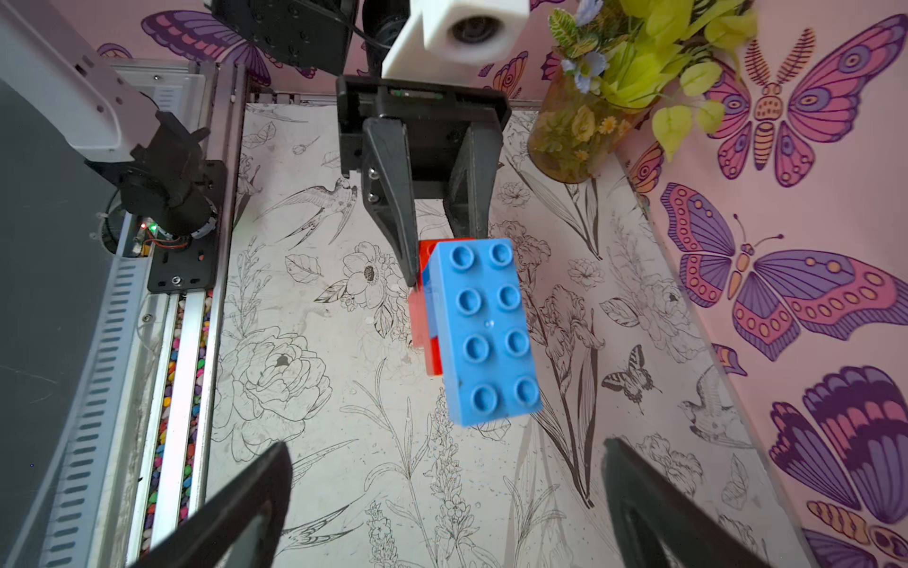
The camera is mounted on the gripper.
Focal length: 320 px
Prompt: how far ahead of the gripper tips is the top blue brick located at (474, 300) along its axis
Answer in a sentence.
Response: The forward offset of the top blue brick from the gripper's fingertips along the approach axis is 4.0 centimeters.

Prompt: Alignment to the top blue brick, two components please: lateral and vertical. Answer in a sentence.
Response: To aim the arm at the top blue brick, jog it 1.0 centimeters right and 2.8 centimeters up.

